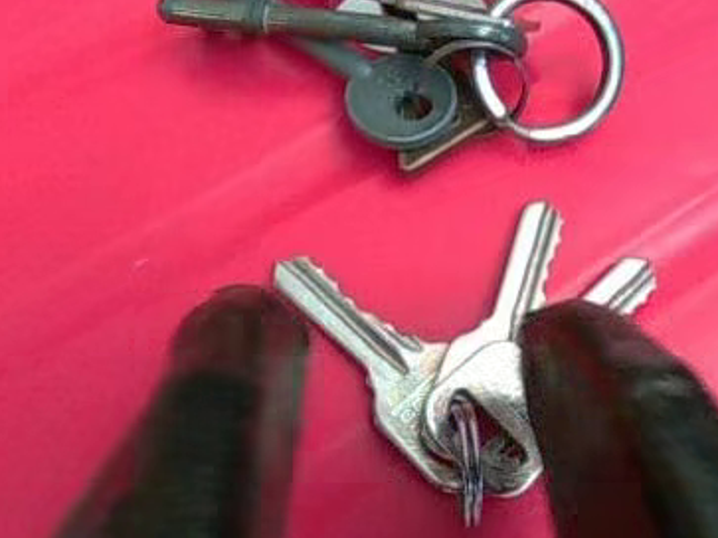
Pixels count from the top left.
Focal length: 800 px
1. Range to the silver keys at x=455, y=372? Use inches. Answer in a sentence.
From the viewpoint of this photo, the silver keys at x=455, y=372 is 4.4 in away.
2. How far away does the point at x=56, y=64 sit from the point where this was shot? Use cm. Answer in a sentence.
The point at x=56, y=64 is at a depth of 14.1 cm.
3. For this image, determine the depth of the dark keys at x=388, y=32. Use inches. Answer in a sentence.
The distance from the camera to the dark keys at x=388, y=32 is 5.1 in.
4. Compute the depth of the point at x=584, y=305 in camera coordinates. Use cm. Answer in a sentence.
The camera sees the point at x=584, y=305 at a depth of 9.1 cm.
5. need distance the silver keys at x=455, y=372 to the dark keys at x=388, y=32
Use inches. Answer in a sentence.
As the crow flies, the silver keys at x=455, y=372 to the dark keys at x=388, y=32 is 2.2 in.
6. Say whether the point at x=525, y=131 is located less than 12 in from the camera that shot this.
yes
